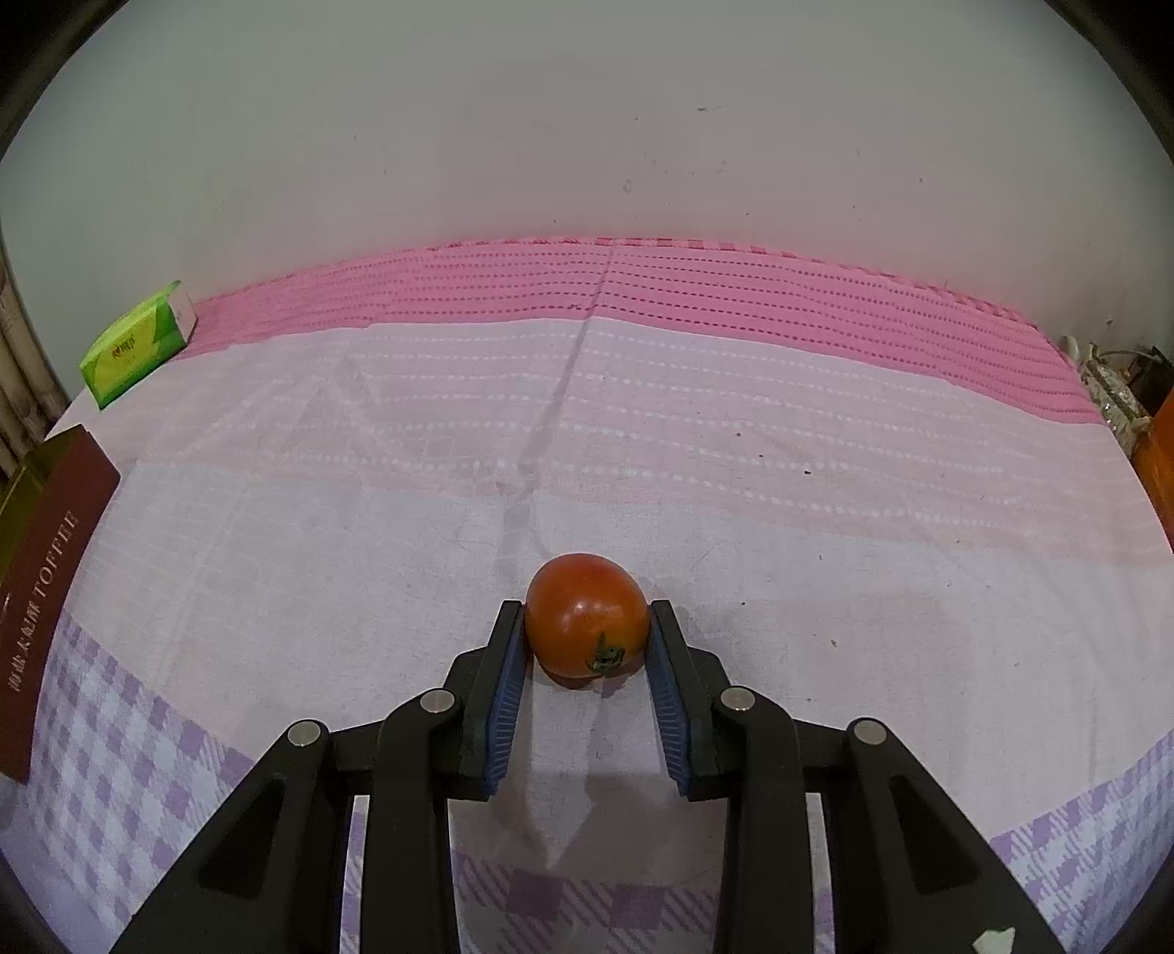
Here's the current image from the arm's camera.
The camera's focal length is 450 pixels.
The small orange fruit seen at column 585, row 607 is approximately 3 cm in width.
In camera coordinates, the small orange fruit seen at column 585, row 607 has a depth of 10 cm.
